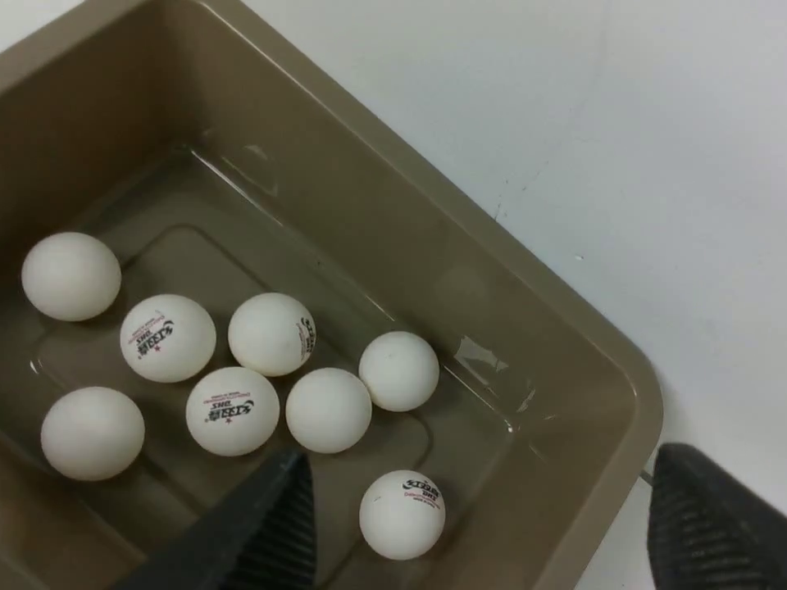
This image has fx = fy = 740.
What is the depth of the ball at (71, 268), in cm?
31.1
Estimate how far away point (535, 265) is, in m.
0.306
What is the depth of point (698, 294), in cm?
28.6
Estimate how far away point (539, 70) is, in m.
0.251
